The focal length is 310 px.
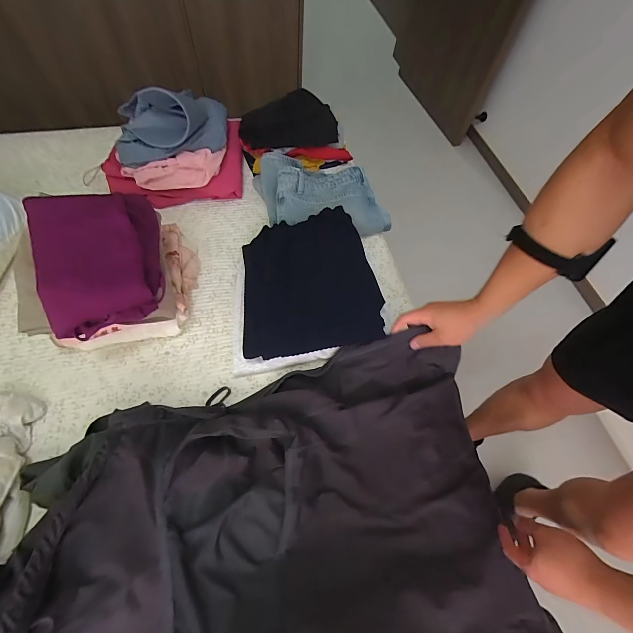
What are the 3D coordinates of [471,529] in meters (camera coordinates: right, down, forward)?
(0.249, 0.343, 0.506)

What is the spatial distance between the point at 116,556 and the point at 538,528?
535 millimetres

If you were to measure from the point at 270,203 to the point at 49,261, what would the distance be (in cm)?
44.3

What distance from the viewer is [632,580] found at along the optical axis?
326 mm

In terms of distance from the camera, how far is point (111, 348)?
616mm

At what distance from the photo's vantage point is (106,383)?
588 mm

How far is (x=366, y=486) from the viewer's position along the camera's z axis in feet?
1.72

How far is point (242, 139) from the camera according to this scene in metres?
0.84

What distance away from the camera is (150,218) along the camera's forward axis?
0.57 m

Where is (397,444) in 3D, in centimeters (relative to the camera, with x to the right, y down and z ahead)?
(14.1, 22.3, 55.0)

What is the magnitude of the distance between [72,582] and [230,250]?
604 millimetres

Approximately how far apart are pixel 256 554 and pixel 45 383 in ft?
1.59

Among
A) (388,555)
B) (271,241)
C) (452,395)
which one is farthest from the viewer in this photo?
(271,241)

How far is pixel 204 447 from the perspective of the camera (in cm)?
47.1

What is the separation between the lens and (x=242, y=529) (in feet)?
1.45

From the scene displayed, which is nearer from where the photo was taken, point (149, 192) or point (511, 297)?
point (511, 297)

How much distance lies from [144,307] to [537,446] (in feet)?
4.55

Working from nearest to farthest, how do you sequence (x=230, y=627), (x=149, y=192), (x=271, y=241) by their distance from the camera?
1. (x=230, y=627)
2. (x=271, y=241)
3. (x=149, y=192)

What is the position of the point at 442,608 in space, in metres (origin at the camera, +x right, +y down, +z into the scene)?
(0.169, 0.392, 0.421)

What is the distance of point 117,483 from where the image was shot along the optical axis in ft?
1.37

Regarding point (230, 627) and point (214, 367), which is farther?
point (214, 367)

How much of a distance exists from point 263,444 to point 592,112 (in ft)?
2.54

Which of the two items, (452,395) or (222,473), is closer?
(222,473)
